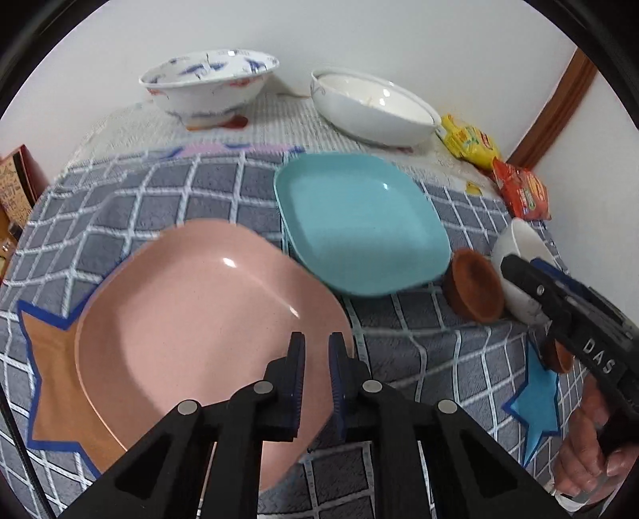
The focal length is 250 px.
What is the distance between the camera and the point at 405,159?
0.287m

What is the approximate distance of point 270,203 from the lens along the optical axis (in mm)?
201

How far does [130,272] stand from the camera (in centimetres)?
12.3

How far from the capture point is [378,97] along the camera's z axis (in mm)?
327

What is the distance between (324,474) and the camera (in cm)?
11.4

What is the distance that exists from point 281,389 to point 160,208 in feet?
0.544

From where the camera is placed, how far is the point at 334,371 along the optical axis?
0.312ft

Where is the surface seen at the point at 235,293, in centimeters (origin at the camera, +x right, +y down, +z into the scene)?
(-5.0, 1.0, 14.9)

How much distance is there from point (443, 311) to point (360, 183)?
145 millimetres

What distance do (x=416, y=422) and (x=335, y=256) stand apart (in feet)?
0.466

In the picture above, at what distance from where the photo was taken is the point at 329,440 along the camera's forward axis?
4.93 inches

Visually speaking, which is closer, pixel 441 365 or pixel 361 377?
pixel 361 377

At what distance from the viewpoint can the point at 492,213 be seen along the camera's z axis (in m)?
0.289

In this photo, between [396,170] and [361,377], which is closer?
[361,377]

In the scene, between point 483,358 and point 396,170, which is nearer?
point 483,358

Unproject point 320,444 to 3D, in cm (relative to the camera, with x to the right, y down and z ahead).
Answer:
(0.3, 10.0, 12.3)

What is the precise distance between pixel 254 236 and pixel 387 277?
0.109 meters

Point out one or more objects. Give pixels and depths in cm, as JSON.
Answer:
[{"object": "pink square plate", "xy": [192, 331], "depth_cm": 13.4}, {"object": "small brown bowl", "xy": [473, 286], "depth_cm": 19.7}, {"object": "teal square plate", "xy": [360, 224], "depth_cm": 21.1}]
